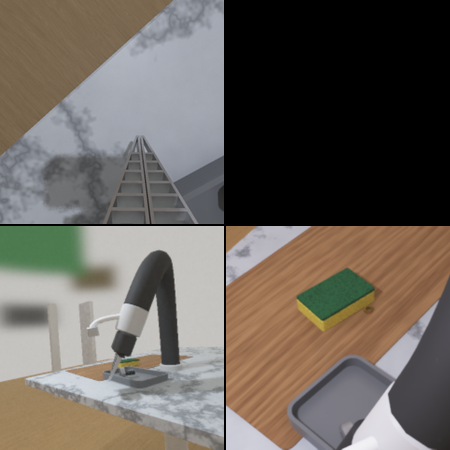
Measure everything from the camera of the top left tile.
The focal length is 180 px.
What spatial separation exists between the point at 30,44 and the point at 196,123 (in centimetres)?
94.2

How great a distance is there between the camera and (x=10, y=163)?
158 millimetres

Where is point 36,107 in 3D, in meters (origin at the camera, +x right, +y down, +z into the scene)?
(-0.382, -0.026, 0.927)

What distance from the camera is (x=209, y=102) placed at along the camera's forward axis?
15.4cm

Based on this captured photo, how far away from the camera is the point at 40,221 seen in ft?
0.540

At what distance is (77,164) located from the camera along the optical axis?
15.9cm

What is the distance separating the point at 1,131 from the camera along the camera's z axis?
0.940m

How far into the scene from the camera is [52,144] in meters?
0.156

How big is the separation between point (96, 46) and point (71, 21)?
0.551ft

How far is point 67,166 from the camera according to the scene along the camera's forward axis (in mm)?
159

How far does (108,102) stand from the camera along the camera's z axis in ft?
0.502

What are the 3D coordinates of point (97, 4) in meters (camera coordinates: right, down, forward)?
(-0.068, -0.525, 0.875)

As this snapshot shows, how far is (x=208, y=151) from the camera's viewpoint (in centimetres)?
15.9

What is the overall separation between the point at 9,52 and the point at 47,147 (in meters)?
0.919

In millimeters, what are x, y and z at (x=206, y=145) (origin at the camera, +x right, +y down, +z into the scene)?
(87, 31, 158)
